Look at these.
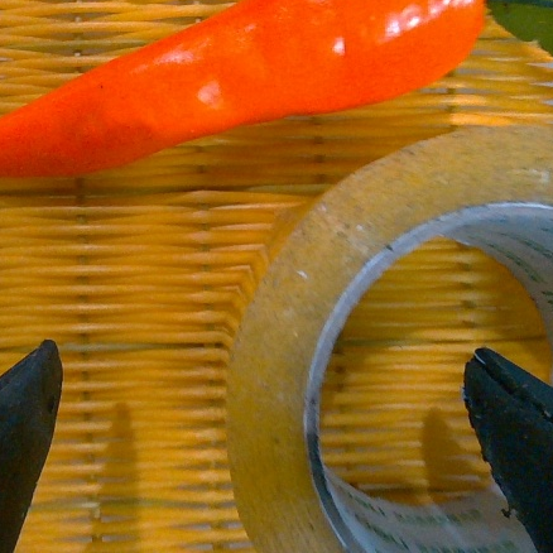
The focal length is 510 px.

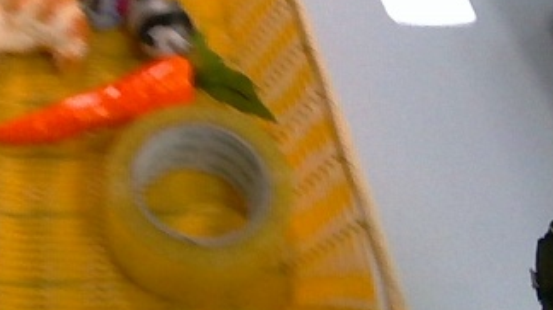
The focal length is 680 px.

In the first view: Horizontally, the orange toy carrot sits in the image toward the right.
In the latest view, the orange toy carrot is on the left.
